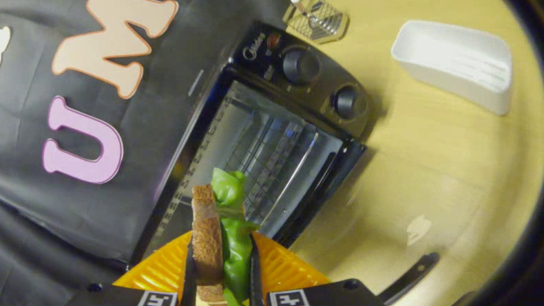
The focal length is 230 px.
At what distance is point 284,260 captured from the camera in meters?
0.102

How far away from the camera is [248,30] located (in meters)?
0.152

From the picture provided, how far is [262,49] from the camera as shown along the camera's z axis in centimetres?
16.0

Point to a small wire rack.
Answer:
(315,18)

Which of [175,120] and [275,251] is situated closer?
[275,251]

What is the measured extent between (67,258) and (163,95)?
0.844 m

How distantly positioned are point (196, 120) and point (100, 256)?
0.925m

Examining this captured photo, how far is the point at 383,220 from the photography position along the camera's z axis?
0.656ft

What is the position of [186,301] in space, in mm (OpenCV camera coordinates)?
(-27, 65, 62)

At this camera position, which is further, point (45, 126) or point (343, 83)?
point (45, 126)

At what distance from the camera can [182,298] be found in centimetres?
6.3

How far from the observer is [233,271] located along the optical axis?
95 mm

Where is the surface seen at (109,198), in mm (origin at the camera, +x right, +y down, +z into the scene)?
(-536, 187, 606)

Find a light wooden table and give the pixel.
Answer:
(434,175)

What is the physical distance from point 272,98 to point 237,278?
0.152 meters

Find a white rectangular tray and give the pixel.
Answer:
[458,64]

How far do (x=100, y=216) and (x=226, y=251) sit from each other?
792 millimetres

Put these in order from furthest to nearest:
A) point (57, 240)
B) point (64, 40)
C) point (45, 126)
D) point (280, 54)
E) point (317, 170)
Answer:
point (57, 240), point (45, 126), point (64, 40), point (317, 170), point (280, 54)

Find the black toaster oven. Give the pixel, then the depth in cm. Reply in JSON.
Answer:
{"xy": [288, 92], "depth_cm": 18.3}

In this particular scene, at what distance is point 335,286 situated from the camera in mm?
70

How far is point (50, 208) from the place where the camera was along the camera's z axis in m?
0.510
